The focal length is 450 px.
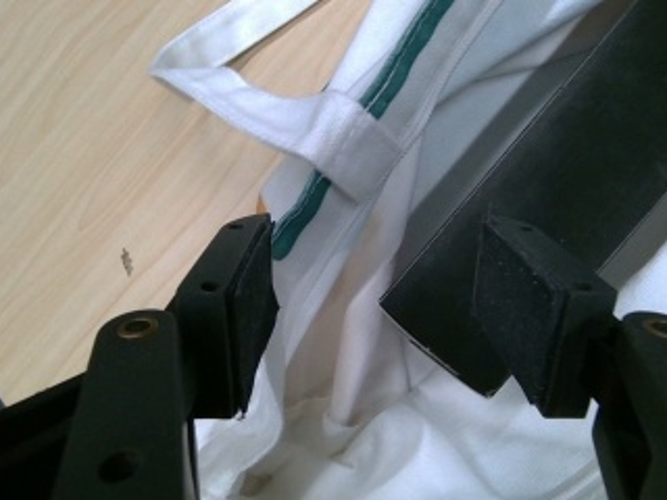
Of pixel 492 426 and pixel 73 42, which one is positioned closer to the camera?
pixel 492 426

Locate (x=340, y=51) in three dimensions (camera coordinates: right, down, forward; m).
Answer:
(0.004, -0.106, 0.241)

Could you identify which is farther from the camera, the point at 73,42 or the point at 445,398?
the point at 73,42

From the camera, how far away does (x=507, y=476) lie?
0.177m

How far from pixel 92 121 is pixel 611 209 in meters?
0.277

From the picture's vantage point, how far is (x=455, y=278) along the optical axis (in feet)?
0.502

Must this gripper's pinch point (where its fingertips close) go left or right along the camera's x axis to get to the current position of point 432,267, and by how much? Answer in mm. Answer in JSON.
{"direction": "right", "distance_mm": 21}

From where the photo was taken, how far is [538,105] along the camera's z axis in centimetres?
20.8

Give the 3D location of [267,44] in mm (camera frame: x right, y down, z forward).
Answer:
(-36, -115, 253)

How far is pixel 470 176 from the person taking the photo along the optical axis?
21.2cm

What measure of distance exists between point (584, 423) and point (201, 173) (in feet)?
0.714

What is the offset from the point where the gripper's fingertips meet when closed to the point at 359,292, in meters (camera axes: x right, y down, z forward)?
(-0.002, 0.010, 0.076)

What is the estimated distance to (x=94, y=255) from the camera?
0.858 ft

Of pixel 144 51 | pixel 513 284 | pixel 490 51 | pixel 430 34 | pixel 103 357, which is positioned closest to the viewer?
pixel 103 357

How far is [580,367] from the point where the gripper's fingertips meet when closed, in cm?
4.9

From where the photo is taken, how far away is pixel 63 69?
0.288 m

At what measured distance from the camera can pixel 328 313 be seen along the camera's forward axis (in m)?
0.211

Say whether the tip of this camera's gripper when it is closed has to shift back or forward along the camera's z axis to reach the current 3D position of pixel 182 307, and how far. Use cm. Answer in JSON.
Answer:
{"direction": "back", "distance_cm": 3.6}

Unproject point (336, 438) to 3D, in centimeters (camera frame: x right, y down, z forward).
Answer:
(0.1, 7.1, 17.0)

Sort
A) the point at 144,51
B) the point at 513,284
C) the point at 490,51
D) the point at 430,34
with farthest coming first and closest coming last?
the point at 144,51 → the point at 490,51 → the point at 430,34 → the point at 513,284

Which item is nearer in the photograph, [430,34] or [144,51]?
[430,34]

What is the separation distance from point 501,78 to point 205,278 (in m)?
0.188

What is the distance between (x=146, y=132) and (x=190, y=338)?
220 mm

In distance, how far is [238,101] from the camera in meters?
0.166

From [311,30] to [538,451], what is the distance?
0.232 m

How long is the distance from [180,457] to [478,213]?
128 mm

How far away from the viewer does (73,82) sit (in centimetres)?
28.4
